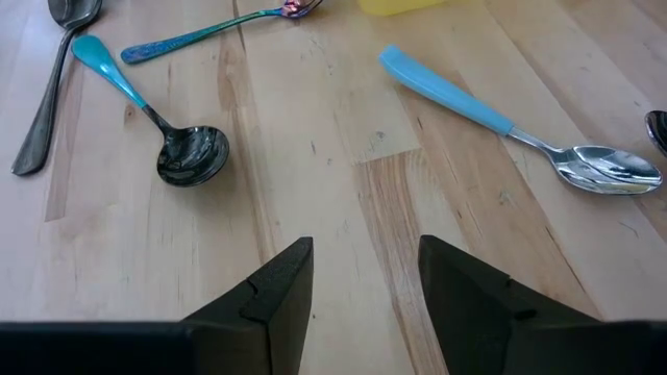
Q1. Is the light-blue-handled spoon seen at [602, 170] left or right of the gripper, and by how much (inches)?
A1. That's 4.6 inches right.

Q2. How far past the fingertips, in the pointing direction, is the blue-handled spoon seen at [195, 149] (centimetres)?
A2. Close to 8.4 centimetres.

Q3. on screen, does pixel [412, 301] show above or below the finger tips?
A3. In the image, pixel [412, 301] is below the finger tips.

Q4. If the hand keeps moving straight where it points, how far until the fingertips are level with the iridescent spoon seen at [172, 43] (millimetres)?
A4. Still 174 millimetres.

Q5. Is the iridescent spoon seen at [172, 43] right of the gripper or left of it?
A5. I'd say left.

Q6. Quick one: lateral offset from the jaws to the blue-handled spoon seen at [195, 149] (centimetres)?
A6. Estimate: 8.8 centimetres left.

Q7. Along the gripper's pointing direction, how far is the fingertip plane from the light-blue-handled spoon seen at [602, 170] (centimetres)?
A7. I'd say 5.9 centimetres.

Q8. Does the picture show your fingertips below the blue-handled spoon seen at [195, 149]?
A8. Yes.

